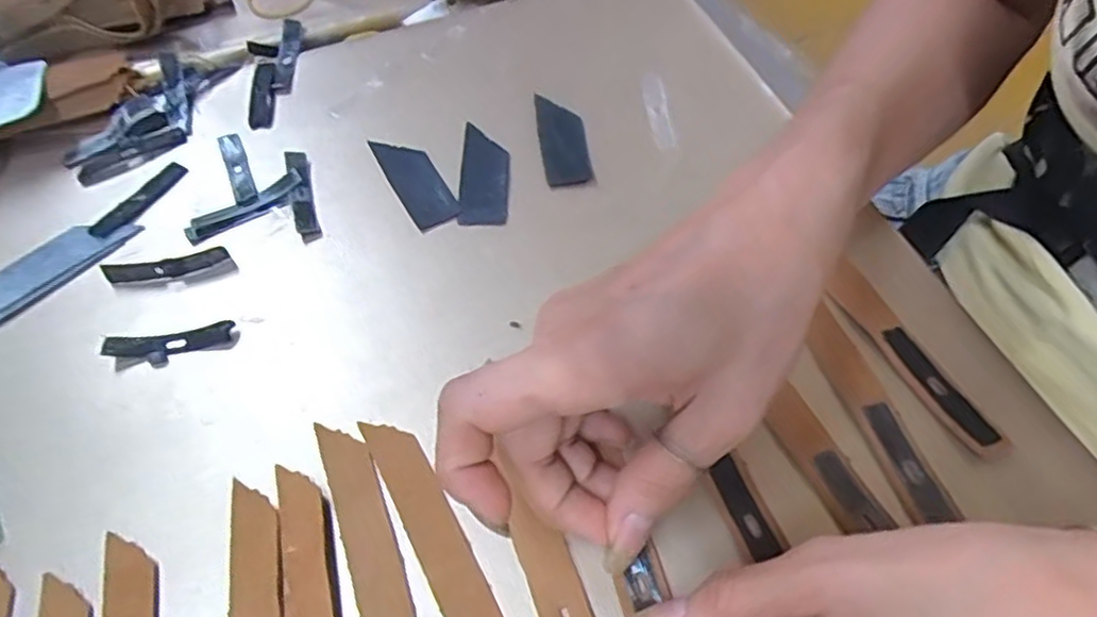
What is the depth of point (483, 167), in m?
0.34
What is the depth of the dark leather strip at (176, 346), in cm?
29.0
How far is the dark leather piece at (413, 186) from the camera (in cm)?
34.1
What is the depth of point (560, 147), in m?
0.35
